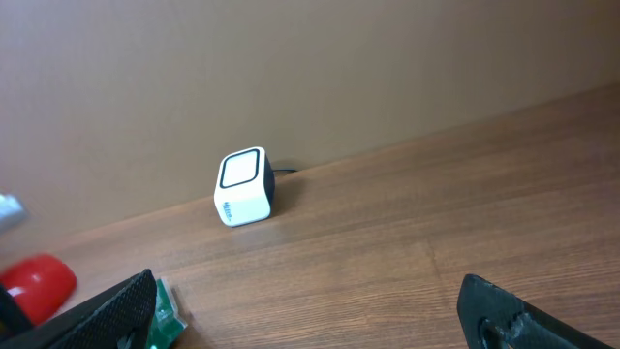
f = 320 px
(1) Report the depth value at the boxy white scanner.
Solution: I'd estimate 20.4 inches.
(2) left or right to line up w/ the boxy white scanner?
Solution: Left, as far as I can tell.
